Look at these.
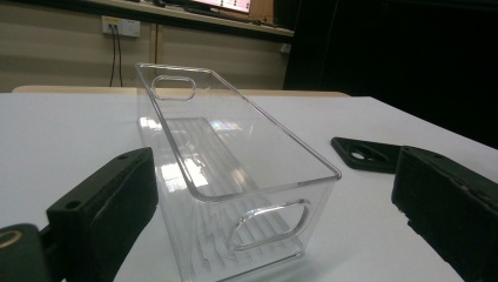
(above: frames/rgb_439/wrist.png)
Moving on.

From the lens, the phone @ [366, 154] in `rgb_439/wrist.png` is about 36.9cm away.
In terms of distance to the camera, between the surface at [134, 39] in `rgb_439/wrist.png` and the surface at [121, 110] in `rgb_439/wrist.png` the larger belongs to the surface at [134, 39] in `rgb_439/wrist.png`.
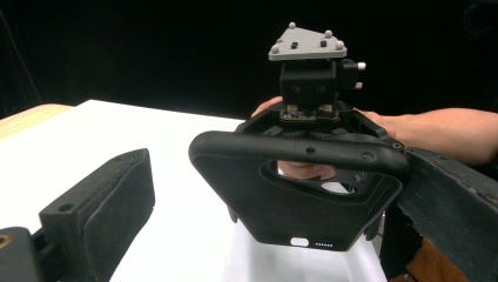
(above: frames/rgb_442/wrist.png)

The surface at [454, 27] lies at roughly 73.8cm from the camera.
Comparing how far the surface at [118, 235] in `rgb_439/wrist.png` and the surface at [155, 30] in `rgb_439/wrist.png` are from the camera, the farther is the surface at [155, 30] in `rgb_439/wrist.png`.
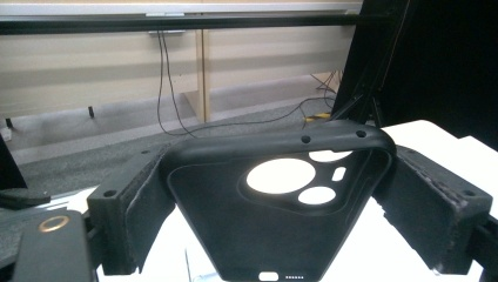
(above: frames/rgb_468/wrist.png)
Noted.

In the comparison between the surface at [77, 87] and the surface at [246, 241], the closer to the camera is the surface at [246, 241].
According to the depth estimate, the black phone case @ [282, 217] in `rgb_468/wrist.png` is 10.2cm from the camera.
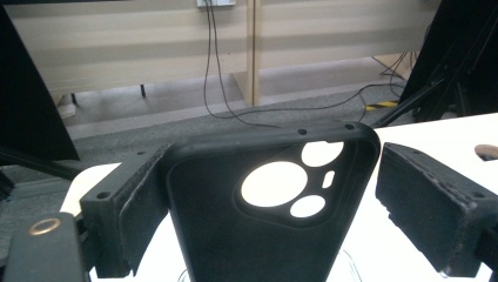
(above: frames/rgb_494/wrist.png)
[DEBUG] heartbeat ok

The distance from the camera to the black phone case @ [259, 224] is 9.6cm.
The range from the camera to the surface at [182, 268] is 22.0cm.
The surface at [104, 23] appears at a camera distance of 108.9cm.
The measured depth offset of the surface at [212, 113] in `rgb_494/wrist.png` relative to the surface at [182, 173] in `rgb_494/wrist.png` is 148.4cm.
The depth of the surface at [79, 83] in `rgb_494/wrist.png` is 121.9cm.
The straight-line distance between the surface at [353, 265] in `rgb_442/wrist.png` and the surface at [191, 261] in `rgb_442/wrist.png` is 15.4cm.
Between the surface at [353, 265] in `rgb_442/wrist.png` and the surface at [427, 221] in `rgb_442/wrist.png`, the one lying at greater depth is the surface at [353, 265] in `rgb_442/wrist.png`.
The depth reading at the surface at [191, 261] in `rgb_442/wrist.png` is 23.1cm.
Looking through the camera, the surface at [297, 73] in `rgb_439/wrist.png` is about 159.1cm away.
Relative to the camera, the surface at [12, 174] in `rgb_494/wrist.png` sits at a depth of 123.1cm.
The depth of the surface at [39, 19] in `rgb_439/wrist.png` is 111.8cm.
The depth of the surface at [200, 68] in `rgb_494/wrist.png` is 133.7cm.
